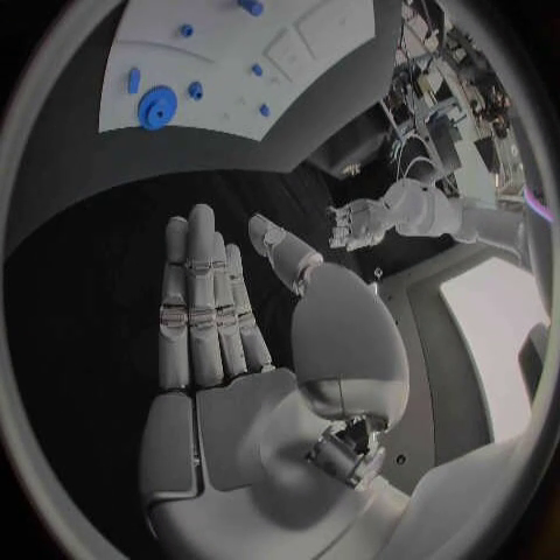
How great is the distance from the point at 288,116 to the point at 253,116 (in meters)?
0.13

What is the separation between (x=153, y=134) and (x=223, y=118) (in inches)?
5.51

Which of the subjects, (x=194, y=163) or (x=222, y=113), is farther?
(x=194, y=163)

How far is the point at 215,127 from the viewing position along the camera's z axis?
25.6 centimetres

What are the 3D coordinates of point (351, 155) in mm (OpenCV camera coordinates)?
(771, -992, 1294)

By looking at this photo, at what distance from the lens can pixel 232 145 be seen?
35.1 cm

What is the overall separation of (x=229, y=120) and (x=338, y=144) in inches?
56.36

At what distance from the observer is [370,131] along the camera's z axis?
3.397 feet

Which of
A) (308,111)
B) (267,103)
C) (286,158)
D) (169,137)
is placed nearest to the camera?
(169,137)

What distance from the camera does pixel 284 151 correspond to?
0.56 m

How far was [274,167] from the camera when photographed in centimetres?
65.2

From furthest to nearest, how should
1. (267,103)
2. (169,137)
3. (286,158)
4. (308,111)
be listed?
(286,158) → (308,111) → (267,103) → (169,137)

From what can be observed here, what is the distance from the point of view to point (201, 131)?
245 millimetres

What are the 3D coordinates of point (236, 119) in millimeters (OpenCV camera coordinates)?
(-84, -276, 269)

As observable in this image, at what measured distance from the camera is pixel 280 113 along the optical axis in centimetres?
32.6

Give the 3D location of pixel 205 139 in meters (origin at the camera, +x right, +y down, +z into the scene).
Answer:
(-0.152, -0.244, 0.274)

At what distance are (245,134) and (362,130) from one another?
138.1cm

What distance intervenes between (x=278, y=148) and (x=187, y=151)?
1.179 ft

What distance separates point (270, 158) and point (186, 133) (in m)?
0.39

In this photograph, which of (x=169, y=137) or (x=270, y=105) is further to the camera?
(x=270, y=105)

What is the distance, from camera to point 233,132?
11.92 inches

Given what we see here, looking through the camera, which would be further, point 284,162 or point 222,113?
point 284,162

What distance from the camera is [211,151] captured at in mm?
320
